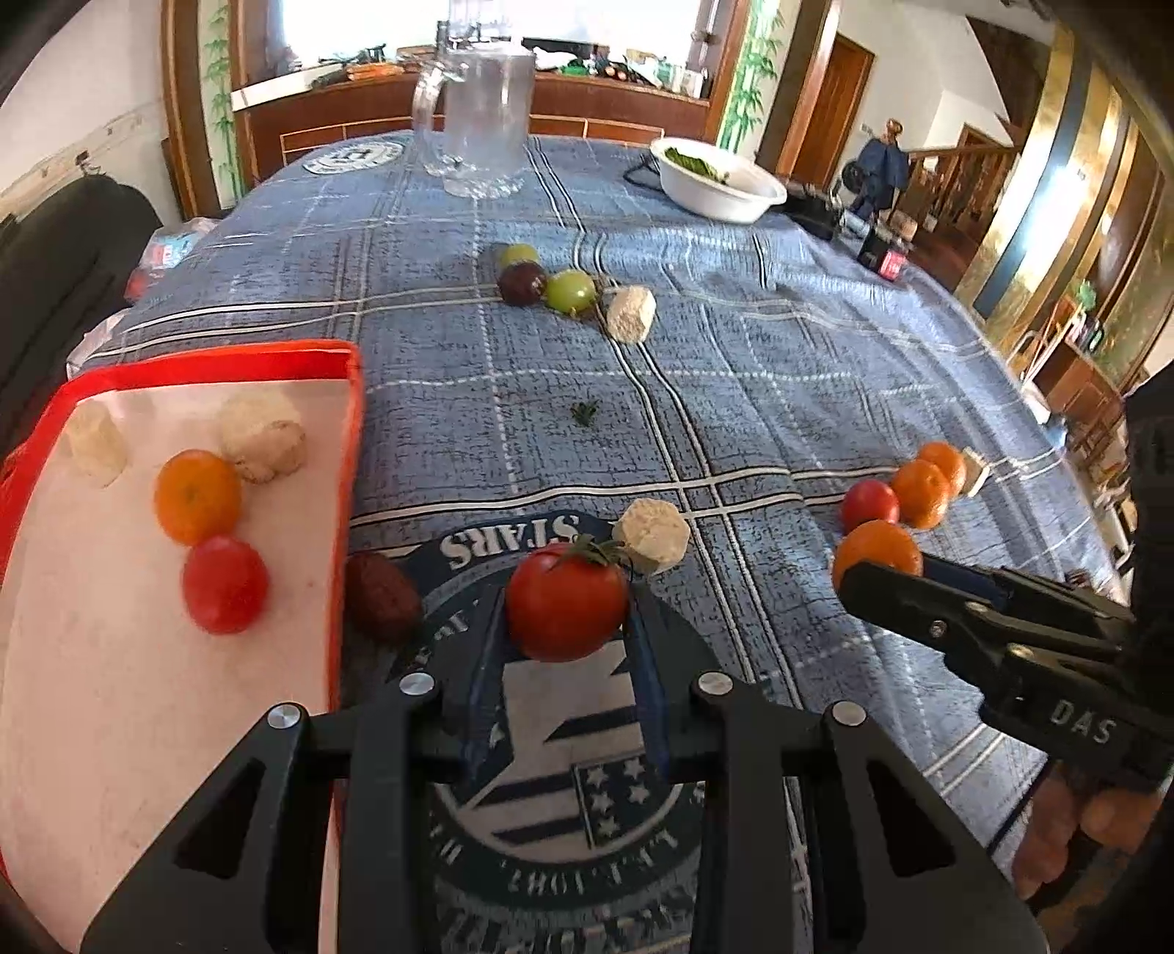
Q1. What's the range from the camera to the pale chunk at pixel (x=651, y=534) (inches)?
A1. Around 5.9 in.

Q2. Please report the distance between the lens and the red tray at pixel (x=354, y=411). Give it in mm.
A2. The red tray at pixel (x=354, y=411) sits about 150 mm away.

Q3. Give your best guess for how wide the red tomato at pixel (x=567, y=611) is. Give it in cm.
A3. Close to 3.1 cm.

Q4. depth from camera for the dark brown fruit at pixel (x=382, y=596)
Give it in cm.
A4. 12.8 cm.

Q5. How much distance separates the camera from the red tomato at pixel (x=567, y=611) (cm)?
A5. Roughly 10.3 cm from the viewpoint.

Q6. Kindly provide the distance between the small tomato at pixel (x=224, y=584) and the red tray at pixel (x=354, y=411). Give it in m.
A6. 0.077 m or so.

